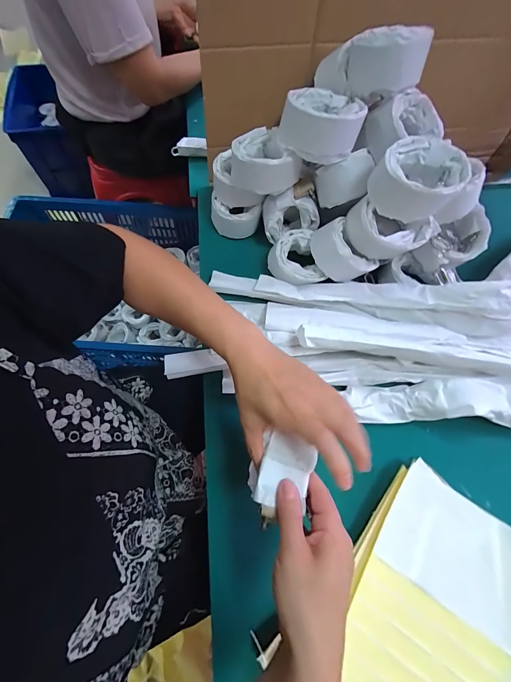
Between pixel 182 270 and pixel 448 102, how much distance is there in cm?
56.1

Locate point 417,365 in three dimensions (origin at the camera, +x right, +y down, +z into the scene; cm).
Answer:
(22.2, 3.0, 43.7)

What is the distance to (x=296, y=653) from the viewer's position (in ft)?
0.753

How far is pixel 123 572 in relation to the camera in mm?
223

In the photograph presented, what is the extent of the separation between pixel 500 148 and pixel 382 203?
0.462 m

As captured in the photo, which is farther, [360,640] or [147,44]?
[147,44]

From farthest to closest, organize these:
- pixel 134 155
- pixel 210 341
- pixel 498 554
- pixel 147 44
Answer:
pixel 134 155
pixel 147 44
pixel 498 554
pixel 210 341

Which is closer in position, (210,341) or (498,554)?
(210,341)

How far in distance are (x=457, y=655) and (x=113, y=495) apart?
1.320 ft

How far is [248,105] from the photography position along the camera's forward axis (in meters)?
0.453

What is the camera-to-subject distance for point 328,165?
0.384 m

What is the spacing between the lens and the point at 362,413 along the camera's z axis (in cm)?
43.0

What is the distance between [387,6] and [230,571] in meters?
0.803

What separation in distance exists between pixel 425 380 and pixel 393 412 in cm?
6.5

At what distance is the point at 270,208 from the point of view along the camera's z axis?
1.448ft

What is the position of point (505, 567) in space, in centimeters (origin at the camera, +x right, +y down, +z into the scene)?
(28.4, 25.4, 39.5)

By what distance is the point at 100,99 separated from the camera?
2.131ft

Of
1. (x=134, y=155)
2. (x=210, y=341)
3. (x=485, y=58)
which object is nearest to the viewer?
(x=210, y=341)

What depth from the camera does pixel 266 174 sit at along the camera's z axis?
377mm

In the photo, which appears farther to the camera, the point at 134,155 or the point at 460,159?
the point at 134,155

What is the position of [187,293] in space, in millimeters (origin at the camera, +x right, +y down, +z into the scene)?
(-72, -52, 301)

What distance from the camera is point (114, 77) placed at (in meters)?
0.569

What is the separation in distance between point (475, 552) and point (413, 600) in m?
0.100
